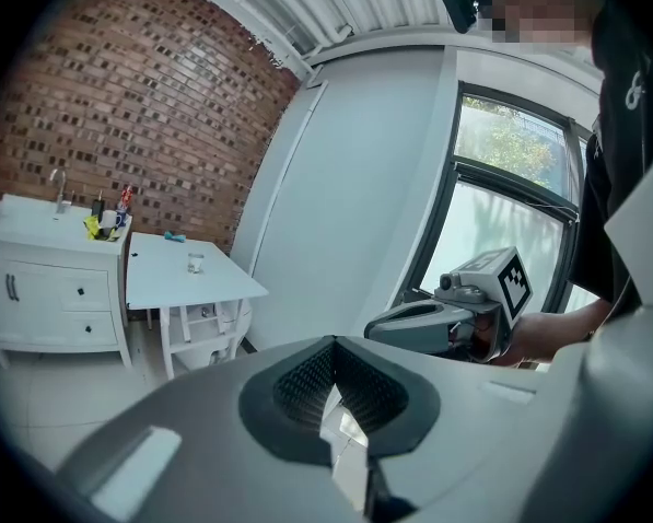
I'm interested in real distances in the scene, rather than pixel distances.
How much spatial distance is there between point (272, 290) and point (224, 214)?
792 millimetres

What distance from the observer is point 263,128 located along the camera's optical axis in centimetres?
117.4

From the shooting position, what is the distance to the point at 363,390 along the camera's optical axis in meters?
0.073

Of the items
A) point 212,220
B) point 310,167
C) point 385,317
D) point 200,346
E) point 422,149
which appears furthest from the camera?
point 212,220

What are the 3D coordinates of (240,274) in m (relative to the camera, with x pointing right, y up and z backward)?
(-0.498, -0.074, -0.900)

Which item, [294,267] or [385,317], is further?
[294,267]

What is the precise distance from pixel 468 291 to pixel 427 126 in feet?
3.243

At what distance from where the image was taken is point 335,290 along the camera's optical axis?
0.875 m

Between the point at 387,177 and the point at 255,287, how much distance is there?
884 mm

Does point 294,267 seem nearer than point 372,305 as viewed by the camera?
No

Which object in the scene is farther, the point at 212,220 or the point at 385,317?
the point at 212,220

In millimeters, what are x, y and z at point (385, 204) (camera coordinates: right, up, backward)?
(289, 283, -757)

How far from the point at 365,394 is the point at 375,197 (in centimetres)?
84.7

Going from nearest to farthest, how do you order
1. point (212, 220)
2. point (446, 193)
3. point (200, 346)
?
point (200, 346) → point (446, 193) → point (212, 220)

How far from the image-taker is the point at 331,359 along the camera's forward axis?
9.7 cm

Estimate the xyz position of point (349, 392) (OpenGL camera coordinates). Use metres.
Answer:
(0.013, -0.080, -0.085)

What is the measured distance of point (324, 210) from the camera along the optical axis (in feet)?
3.077

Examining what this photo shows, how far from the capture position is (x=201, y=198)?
1067mm

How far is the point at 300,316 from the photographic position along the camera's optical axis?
38.84 inches

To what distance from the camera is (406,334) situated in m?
0.131

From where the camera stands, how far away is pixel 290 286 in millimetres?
1038

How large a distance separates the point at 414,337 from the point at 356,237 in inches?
28.73

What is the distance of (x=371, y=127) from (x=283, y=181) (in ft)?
2.300
